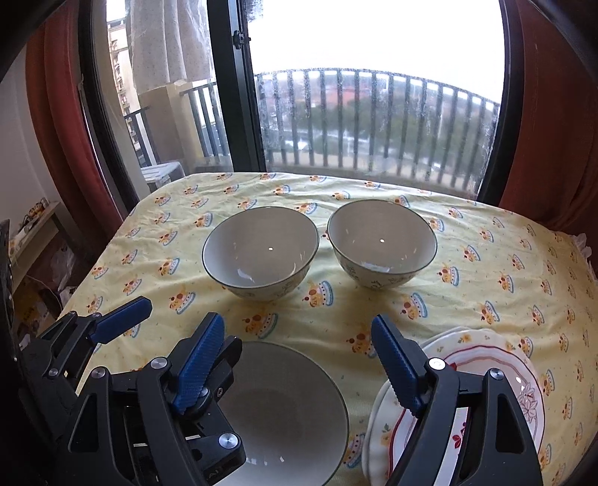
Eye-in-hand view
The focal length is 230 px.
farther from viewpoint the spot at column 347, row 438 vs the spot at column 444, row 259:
The spot at column 444, row 259
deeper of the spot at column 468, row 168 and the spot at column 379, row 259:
The spot at column 468, row 168
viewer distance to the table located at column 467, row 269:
265mm
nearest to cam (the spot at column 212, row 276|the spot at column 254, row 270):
The spot at column 212, row 276
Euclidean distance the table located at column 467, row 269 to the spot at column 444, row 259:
41mm
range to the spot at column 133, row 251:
340mm
